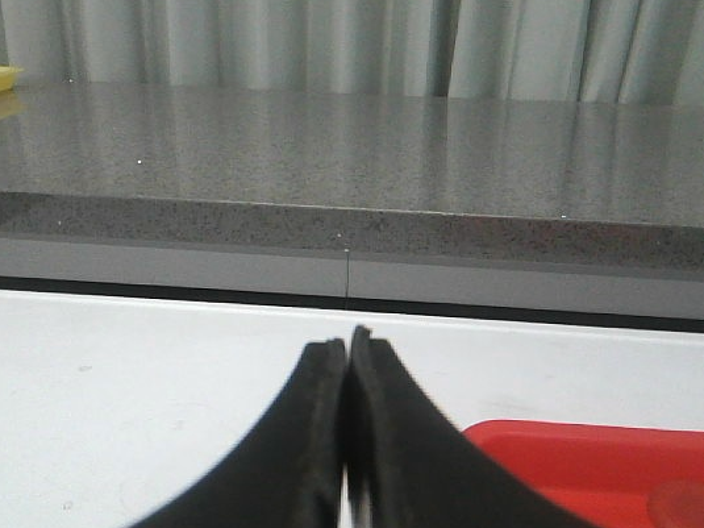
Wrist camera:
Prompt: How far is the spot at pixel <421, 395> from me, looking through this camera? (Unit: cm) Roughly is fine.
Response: Approximately 10 cm.

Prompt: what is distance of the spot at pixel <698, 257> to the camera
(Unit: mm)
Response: Approximately 525 mm.

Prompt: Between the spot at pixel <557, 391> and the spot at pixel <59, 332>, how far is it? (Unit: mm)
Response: Approximately 392 mm.

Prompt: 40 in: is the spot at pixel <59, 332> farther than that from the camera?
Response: Nope.

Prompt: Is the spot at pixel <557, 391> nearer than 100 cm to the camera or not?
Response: Yep.

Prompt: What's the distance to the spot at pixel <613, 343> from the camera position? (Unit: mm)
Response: Approximately 540 mm.

